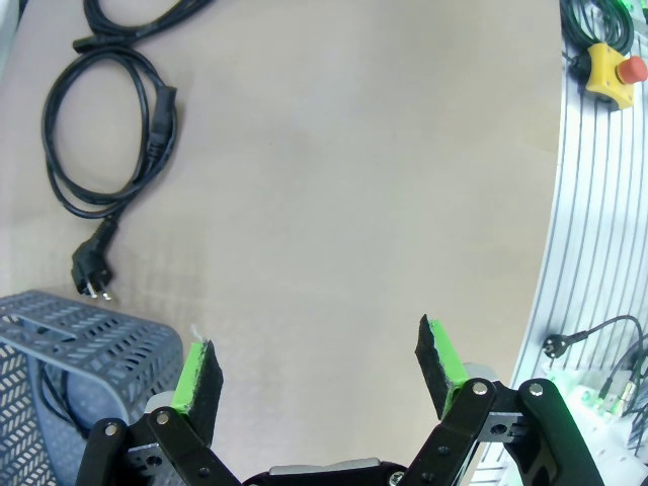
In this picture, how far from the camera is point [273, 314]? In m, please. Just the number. 0.300
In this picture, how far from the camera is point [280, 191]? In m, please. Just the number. 0.288
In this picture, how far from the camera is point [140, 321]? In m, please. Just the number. 0.293
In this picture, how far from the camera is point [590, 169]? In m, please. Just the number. 0.427
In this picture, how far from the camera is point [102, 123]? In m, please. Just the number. 0.279
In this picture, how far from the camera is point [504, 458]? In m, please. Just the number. 0.471
